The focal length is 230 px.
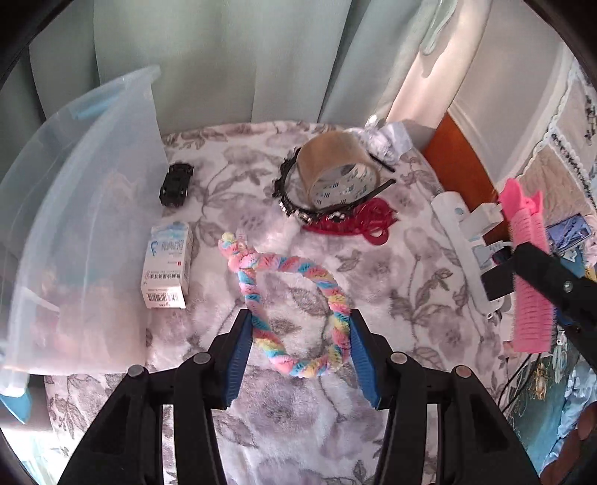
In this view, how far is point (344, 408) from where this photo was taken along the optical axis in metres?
0.174

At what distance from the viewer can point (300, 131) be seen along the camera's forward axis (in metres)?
0.340

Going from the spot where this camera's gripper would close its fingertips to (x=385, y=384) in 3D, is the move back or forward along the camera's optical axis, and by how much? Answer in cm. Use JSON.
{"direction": "back", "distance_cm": 6.5}

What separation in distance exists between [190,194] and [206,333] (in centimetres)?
17.6

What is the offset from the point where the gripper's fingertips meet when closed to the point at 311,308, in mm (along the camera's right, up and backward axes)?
(15, -15, -86)

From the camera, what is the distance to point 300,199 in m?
0.276

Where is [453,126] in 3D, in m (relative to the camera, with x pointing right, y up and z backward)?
(0.265, 0.219, -0.271)

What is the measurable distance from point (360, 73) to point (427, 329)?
1.154ft

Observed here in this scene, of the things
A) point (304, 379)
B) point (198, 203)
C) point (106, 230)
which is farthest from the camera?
point (198, 203)

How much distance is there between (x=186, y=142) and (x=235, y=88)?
11.9 centimetres

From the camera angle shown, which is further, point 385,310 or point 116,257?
point 385,310

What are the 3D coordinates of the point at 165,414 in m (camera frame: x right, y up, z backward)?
(-0.124, -0.149, -0.152)

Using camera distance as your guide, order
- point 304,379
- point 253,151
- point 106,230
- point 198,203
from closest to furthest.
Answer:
point 106,230
point 304,379
point 198,203
point 253,151

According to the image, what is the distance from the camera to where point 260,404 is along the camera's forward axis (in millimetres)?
171

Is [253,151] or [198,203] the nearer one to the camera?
[198,203]

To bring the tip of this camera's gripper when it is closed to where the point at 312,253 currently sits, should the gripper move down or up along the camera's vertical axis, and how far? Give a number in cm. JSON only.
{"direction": "up", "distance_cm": 3.8}

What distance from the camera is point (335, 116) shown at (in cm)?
33.0

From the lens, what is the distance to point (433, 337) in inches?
8.29

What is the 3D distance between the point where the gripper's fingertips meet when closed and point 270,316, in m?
0.085

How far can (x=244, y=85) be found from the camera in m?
0.260

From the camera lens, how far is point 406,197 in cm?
30.0

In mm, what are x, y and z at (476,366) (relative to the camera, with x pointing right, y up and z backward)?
(225, -137, -195)

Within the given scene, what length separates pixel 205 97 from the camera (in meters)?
0.264

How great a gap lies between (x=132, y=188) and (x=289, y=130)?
26.6cm

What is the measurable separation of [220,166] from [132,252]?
0.576ft

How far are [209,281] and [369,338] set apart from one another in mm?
174

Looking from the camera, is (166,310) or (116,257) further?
(166,310)
